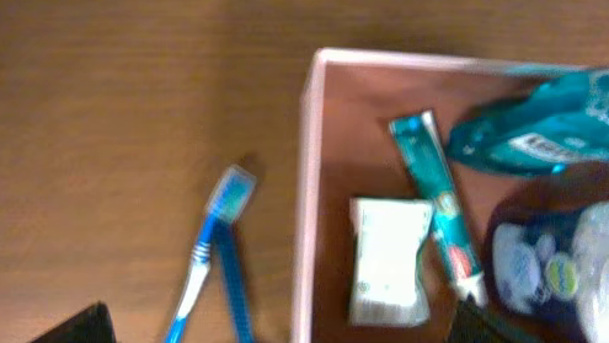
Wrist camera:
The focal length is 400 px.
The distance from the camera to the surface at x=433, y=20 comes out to 13 in.
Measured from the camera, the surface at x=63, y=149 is 12 in away.
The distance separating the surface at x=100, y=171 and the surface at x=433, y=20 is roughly 11 in.
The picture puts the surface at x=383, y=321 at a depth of 11 in.
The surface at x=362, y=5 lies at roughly 13 in from the camera.
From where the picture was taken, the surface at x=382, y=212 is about 11 in away.
